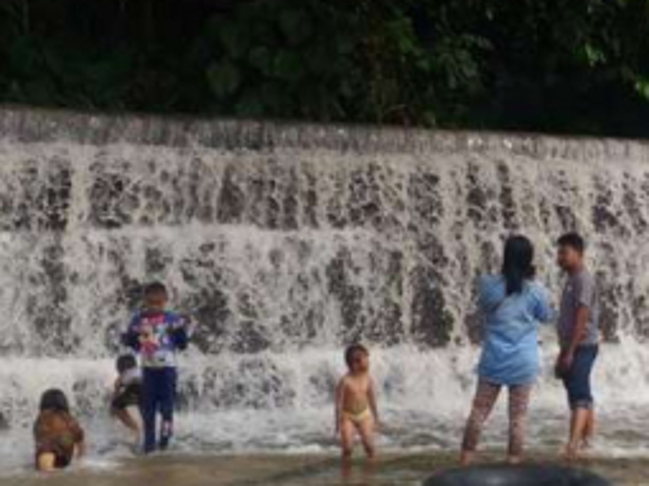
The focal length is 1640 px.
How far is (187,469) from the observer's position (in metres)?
8.65

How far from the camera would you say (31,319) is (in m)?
10.4

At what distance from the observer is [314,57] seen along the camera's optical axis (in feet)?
47.5

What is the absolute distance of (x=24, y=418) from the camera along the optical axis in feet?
32.6

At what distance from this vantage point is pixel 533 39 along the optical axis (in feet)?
55.9

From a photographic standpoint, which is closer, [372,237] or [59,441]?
[59,441]

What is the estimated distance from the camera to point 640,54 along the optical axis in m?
17.2

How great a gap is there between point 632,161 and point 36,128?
470 centimetres

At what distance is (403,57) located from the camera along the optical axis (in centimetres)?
1541

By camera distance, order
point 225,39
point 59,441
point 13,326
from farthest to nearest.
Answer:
point 225,39, point 13,326, point 59,441

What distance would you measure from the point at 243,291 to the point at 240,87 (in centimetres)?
409

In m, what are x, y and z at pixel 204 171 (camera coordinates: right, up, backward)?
(-0.81, 0.48, -11.15)

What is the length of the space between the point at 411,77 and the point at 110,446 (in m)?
7.09

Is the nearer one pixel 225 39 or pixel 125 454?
pixel 125 454

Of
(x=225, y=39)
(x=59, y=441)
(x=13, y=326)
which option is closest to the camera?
(x=59, y=441)

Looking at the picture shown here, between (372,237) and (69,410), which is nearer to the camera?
(69,410)

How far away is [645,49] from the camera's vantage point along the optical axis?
17.3 m

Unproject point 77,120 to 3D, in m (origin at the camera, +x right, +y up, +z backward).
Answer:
(-1.62, 0.80, -10.81)

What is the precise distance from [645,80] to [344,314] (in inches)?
269

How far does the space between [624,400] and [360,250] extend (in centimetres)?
217

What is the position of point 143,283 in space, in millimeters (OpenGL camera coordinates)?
(-1183, -268, -10774)

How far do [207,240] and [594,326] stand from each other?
3111mm

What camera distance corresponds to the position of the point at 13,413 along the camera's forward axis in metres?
9.92
